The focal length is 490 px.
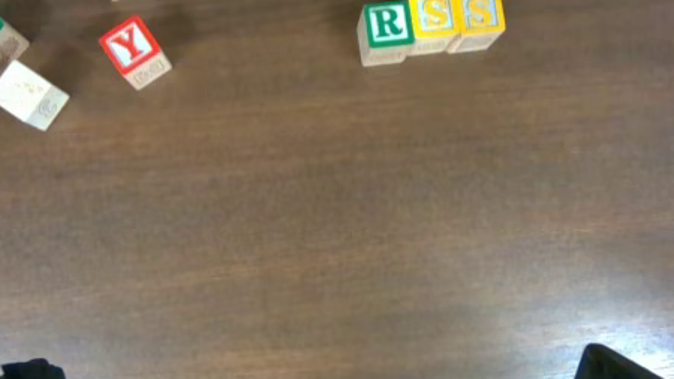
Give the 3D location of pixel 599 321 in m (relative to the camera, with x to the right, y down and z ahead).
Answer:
(0.182, 0.092, 0.343)

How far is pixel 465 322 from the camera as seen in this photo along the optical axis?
0.335 metres

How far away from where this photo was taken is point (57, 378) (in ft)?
0.275

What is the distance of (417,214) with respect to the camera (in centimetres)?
34.0

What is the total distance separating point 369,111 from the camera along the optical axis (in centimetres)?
34.6

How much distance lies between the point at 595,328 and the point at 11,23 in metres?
0.460

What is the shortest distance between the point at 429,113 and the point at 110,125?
222mm

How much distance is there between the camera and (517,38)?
0.361m

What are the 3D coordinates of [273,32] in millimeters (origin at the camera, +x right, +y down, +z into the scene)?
(-46, -111, 346)

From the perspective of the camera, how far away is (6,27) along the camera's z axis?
30.1cm

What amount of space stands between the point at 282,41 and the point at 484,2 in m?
0.137

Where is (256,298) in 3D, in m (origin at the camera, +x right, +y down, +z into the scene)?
(-0.055, 0.074, 0.324)

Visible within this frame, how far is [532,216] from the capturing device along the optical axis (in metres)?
0.347

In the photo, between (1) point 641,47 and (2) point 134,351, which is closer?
(2) point 134,351

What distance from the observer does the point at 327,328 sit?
32.6cm

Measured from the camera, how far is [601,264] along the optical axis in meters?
0.348

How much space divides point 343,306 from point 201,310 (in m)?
0.096

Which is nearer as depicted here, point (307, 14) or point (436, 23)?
point (436, 23)

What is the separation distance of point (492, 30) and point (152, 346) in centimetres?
30.7

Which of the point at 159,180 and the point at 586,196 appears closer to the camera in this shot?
the point at 159,180

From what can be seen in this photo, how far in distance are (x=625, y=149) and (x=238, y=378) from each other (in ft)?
1.031
